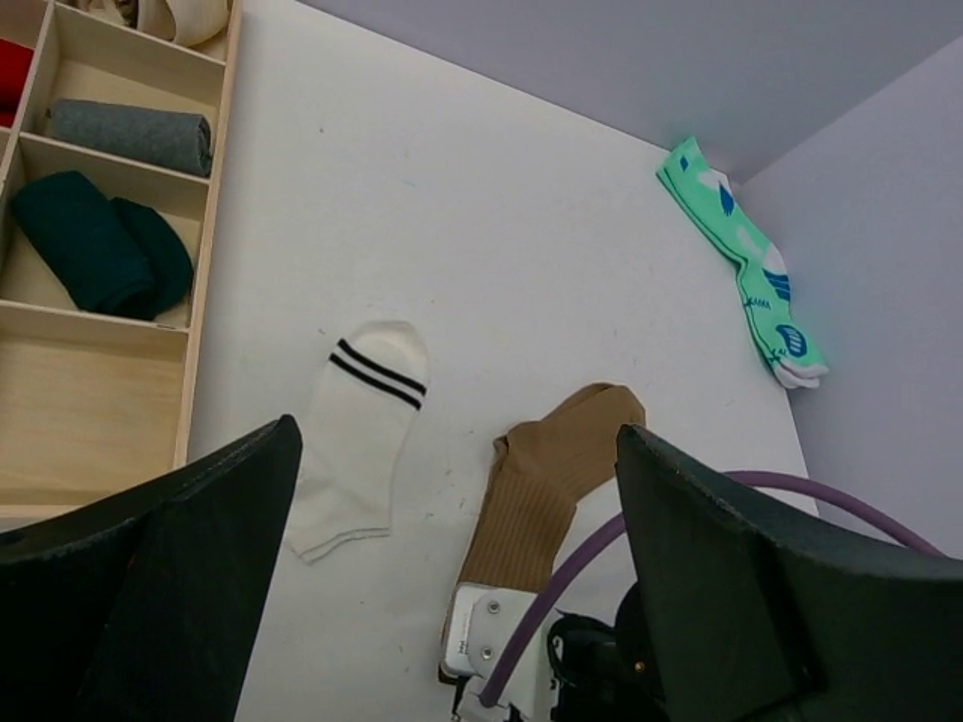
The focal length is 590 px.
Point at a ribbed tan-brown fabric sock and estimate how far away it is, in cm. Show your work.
Location: (552, 459)
Opposite edges: (496, 456), (575, 505)
Size in pixels = sqrt((575 - 496)**2 + (505 - 456)**2) = 93 px
Physical size ~ 8.2 cm
Depth = focal length * physical size / size in pixels = 590 * 8.2 / 93 = 52.0 cm
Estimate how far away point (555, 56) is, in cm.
64.4
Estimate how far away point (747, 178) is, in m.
0.887
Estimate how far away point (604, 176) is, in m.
0.709
